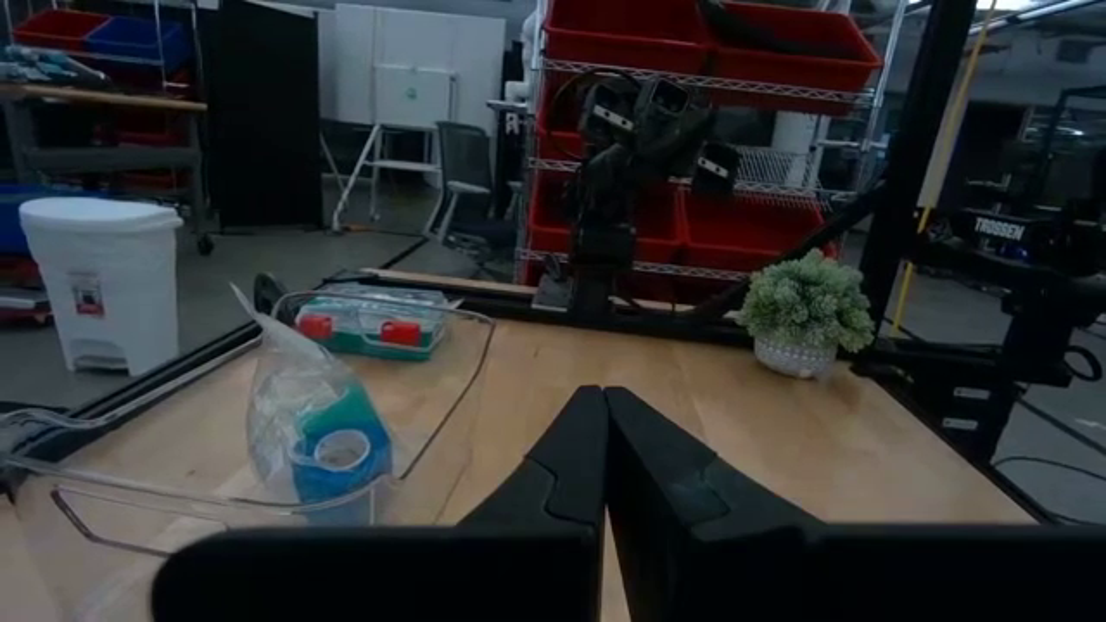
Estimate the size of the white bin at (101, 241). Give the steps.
Actual size ≈ 64.7 cm
Opposite edges: (97, 367), (101, 198)
Size in the image = √((101 − 97)² + (367 − 198)²) = 169 px
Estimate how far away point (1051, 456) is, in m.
2.291
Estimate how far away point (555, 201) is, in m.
2.128
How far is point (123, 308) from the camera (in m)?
2.056
